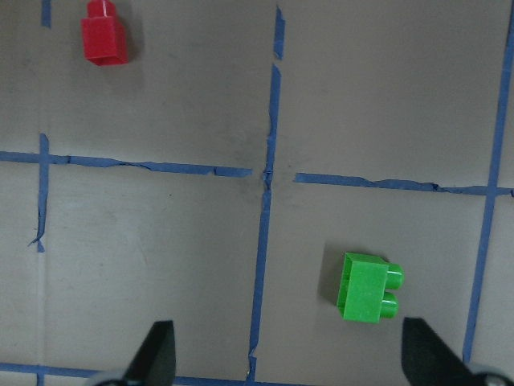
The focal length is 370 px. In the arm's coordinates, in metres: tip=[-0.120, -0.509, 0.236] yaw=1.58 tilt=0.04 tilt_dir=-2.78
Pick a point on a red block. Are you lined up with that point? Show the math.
Red block: at (104, 39)
Where the gripper would land: (274, 234)
Gap right in the image ≈ -0.158 m
Gap up in the image ≈ 0.195 m
Image right, in the arm's axes = (cos(yaw), sin(yaw)) = (cos(1.58), sin(1.58)) = (-0.009, 1.000)
Image up, in the arm's axes = (-sin(yaw), cos(yaw)) = (-1.000, -0.009)
Move = gap right × image right + gap up × image up = -0.158 × (-0.009, 1.000) + 0.195 × (-1.000, -0.009) = (-0.194, -0.160) m
Goal = tip + move = (-0.120, -0.509) + (-0.194, -0.160) = (-0.314, -0.669) m
Distance to move = √((-0.194)² + (-0.160)²) = 0.251 m
Lined up (within 0.02 m)? 0.251 ≥ 0.02, so no
